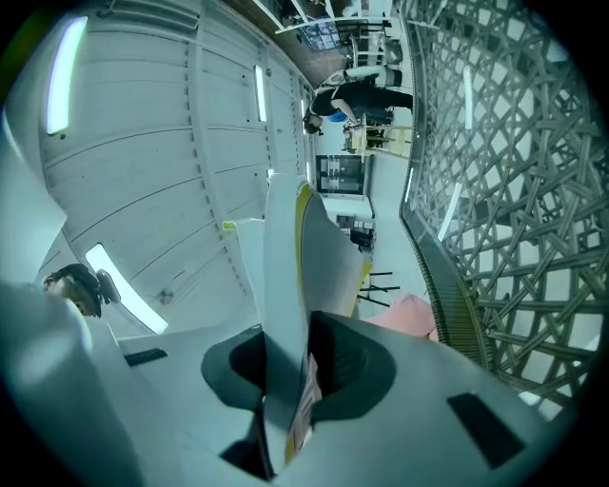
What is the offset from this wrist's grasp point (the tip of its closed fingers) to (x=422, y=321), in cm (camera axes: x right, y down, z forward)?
(38.3, 20.1, 23.7)

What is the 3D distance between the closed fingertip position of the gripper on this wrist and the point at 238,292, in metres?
3.377

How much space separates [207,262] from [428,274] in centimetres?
270.0

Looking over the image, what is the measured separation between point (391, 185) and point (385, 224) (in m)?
0.872

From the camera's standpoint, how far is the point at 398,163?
2208 mm

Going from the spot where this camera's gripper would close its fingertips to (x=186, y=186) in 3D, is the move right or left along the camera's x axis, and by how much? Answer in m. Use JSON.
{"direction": "left", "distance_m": 1.633}

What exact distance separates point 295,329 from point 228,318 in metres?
3.476

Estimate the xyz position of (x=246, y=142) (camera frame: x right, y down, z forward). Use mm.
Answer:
(-1154, -2025, 2488)

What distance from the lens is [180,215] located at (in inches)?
63.39

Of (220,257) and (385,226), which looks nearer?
(220,257)

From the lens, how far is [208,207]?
2042mm

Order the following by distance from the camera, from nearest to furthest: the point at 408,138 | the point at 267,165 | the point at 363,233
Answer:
the point at 408,138 → the point at 267,165 → the point at 363,233

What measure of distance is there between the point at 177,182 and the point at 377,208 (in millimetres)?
4701

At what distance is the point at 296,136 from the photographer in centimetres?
435.2

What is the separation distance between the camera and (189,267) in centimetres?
155.7

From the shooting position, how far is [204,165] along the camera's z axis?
1.682 meters

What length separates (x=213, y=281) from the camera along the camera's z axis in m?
2.292

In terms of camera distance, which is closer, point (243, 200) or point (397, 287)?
point (397, 287)

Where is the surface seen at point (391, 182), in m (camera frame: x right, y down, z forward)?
(1.879, -1.259, 2.660)

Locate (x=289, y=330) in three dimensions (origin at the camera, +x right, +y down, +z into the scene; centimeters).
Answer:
(-0.8, 5.2, 7.6)

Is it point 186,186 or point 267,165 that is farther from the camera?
point 267,165

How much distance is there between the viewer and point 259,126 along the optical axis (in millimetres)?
2697

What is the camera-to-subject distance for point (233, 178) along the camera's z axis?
240.9 centimetres

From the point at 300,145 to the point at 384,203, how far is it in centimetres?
349.4

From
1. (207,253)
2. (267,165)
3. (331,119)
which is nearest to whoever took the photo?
(207,253)

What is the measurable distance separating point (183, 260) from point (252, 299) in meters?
1.871

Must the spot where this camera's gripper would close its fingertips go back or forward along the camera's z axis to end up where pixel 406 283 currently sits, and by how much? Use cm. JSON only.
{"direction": "forward", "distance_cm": 149.2}
